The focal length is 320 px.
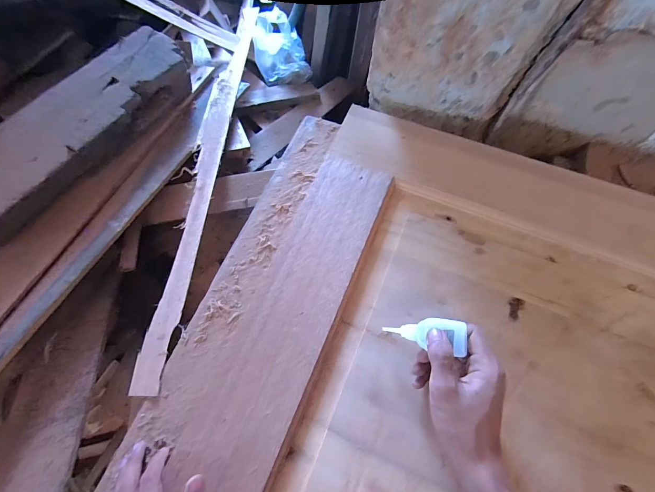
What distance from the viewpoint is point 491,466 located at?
275 mm

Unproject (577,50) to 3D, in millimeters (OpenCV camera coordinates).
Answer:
(326, -255, 421)

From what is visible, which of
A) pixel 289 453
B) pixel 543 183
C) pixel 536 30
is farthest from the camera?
pixel 543 183

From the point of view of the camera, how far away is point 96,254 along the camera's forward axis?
494 millimetres

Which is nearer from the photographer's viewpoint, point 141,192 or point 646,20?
point 646,20

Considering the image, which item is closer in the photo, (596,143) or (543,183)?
(543,183)

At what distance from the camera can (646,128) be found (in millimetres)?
491

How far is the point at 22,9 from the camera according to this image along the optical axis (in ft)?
1.761

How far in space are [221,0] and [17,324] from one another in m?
1.097

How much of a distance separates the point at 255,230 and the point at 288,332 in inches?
6.24

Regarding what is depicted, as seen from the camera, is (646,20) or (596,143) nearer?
(646,20)

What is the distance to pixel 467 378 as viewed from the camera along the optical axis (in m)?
0.304

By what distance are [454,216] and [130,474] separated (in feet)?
1.579

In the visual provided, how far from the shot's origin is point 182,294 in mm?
439

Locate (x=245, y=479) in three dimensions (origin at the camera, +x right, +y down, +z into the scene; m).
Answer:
(-0.083, 0.234, 0.323)

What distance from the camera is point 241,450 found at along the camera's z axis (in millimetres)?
332

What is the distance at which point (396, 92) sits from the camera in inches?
20.26

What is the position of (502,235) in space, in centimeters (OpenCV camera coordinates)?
(23.0, -1.4, 42.8)

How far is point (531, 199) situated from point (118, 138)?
0.666 meters

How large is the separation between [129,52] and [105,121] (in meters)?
0.158

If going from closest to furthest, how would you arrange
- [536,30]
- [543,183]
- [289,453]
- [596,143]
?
[289,453] < [536,30] < [543,183] < [596,143]

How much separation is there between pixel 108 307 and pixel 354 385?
412mm

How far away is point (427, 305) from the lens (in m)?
0.392
